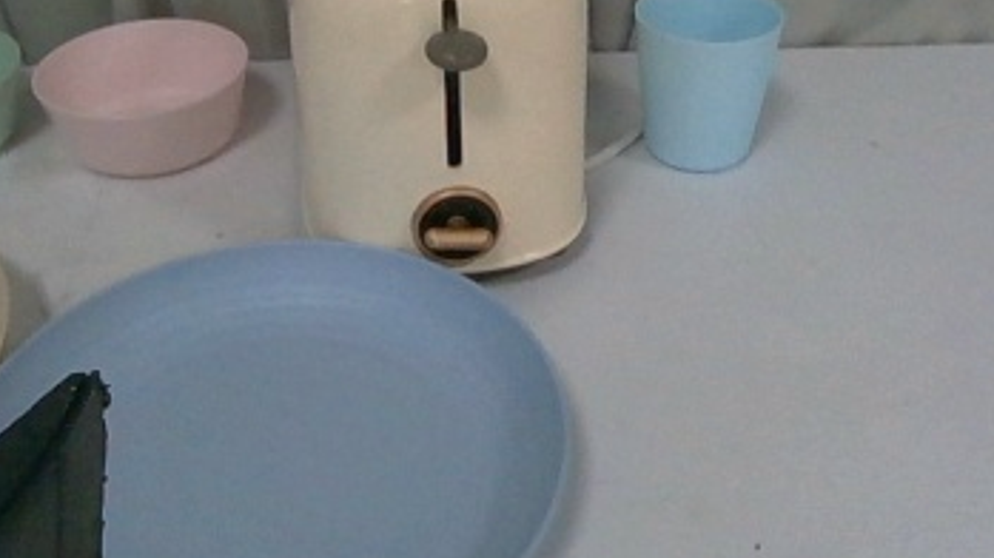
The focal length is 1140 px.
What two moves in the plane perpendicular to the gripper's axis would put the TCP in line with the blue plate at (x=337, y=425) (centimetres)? Left by 4.7 centimetres, down by 26.3 centimetres
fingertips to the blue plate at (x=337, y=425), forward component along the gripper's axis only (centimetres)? 25.7 centimetres
